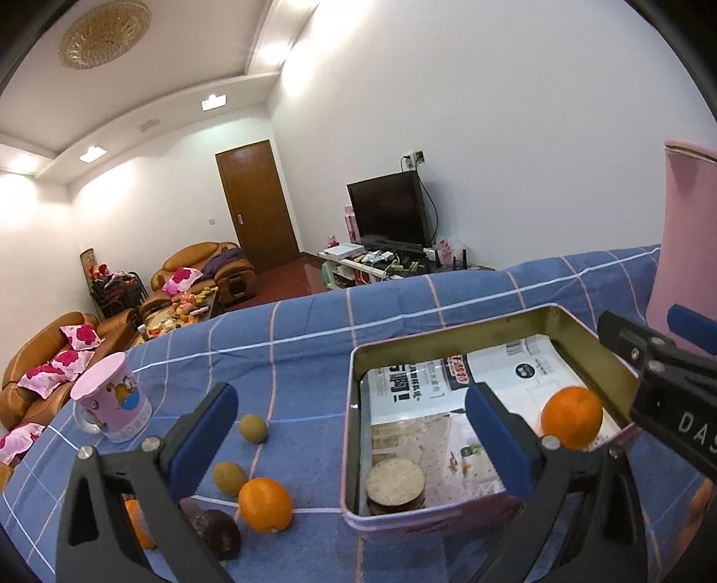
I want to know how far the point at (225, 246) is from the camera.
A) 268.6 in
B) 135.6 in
B
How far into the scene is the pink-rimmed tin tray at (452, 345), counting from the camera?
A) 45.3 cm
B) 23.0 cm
B
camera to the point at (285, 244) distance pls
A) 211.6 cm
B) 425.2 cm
B
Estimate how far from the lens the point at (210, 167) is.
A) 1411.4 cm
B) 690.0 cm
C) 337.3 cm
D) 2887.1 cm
C
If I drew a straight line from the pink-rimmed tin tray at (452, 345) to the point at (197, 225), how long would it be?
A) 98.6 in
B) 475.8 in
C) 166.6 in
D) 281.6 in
C
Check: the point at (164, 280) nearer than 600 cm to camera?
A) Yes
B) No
A
